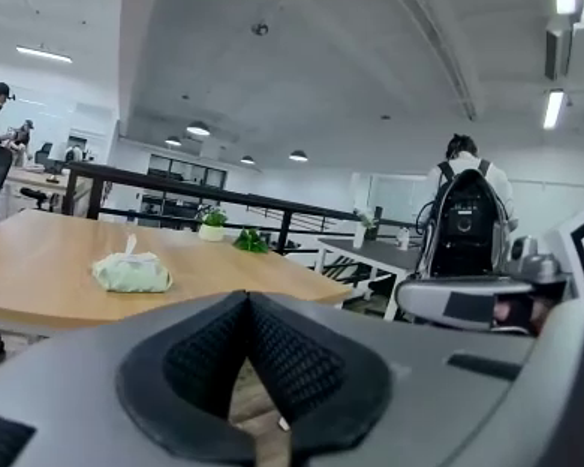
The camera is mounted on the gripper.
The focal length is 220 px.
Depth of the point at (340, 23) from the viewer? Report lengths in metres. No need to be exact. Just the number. 2.2
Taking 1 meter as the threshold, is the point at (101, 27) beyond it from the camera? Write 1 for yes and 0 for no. 1
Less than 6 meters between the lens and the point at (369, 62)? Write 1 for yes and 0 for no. 1
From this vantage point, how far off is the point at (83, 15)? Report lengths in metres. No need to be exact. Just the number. 1.7
